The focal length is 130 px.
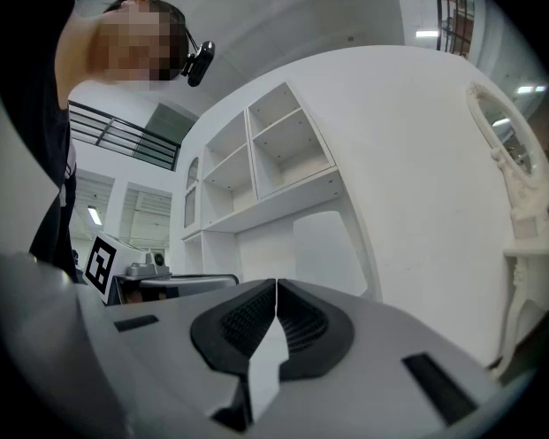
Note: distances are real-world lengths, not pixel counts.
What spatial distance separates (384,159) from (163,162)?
3459 millimetres

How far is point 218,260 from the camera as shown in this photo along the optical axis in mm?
701

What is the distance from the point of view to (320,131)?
0.378 metres

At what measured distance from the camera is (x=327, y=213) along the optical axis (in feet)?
0.855

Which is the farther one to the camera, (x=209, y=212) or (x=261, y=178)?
(x=209, y=212)

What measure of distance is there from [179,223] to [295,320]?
1.970m

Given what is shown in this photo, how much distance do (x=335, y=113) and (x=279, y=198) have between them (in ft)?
2.022

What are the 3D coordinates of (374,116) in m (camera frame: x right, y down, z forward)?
(0.501, -0.514, 0.472)

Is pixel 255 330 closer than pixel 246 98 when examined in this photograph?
Yes

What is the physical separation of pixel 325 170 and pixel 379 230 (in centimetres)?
33.3

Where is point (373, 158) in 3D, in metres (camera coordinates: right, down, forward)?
(0.434, -0.263, 0.476)

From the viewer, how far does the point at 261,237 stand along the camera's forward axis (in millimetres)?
758

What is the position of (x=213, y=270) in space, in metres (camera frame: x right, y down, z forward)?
(-0.325, 0.273, 0.657)

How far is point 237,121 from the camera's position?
72.1 cm

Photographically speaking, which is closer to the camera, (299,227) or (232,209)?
(299,227)

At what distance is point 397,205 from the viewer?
412 millimetres

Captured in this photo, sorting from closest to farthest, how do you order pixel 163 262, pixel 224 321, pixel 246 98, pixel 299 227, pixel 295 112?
pixel 224 321, pixel 163 262, pixel 299 227, pixel 295 112, pixel 246 98

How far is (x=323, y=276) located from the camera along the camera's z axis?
0.235 meters

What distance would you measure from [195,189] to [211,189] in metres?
0.112

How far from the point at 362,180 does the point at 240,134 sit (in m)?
0.809

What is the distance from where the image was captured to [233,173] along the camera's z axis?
30.01 inches

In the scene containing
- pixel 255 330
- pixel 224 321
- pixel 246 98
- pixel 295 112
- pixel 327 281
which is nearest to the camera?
pixel 224 321

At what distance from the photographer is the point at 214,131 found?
1406mm
